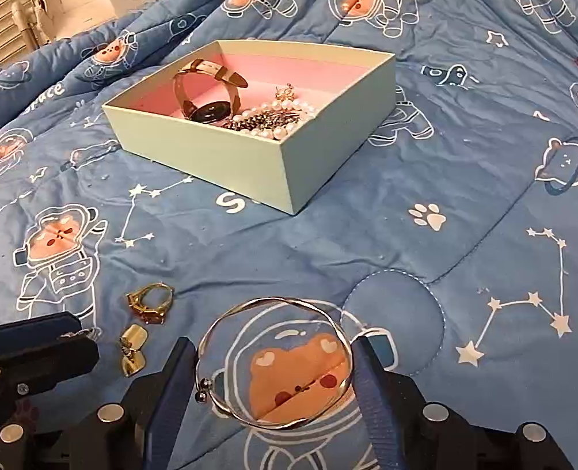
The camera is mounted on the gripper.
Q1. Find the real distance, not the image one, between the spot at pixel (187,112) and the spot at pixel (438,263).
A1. 24.5 centimeters.

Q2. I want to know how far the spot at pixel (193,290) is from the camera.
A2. 17.5 centimeters.

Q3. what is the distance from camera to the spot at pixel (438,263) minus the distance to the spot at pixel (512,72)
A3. -11.5 centimeters.

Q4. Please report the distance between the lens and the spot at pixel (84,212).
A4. 23.3 centimeters.

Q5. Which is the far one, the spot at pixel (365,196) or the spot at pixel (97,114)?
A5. The spot at pixel (97,114).

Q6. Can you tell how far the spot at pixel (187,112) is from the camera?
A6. 29.8 centimeters.

